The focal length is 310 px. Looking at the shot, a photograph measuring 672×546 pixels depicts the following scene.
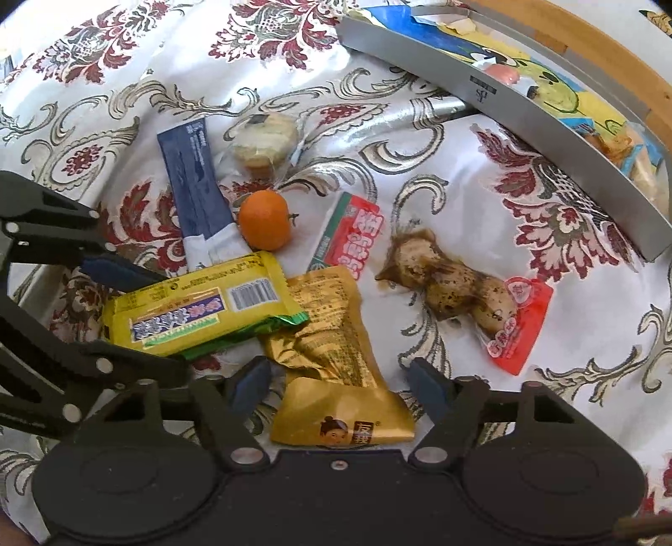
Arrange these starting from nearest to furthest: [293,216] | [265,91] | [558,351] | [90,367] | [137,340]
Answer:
[90,367]
[137,340]
[558,351]
[293,216]
[265,91]

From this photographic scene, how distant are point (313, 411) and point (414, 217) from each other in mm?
129

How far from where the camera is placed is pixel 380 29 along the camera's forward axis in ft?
0.671

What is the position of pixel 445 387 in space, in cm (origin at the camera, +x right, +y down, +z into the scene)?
(3.7, 3.4, 10.1)

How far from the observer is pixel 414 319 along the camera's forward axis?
0.170m

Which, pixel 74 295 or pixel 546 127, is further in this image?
pixel 546 127

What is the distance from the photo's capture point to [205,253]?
0.173 metres

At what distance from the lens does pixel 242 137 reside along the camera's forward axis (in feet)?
0.661

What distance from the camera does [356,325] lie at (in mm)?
163

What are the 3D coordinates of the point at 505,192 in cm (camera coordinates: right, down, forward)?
(10.7, -6.3, 17.6)

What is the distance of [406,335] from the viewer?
0.164 meters

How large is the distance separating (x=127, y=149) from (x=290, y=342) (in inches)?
7.77

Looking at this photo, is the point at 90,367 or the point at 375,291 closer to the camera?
the point at 90,367

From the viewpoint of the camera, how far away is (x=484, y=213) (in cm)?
17.7

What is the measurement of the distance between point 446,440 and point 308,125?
213mm

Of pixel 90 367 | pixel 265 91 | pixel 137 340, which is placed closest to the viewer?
pixel 90 367

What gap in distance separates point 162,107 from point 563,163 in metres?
0.331

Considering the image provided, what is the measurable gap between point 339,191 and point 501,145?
0.124 m

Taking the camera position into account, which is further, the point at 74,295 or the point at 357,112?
the point at 357,112

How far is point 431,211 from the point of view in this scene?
0.606ft

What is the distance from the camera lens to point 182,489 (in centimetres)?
4.0

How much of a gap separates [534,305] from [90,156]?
369 millimetres

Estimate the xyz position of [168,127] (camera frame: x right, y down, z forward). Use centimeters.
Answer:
(-15.3, -14.4, 22.3)
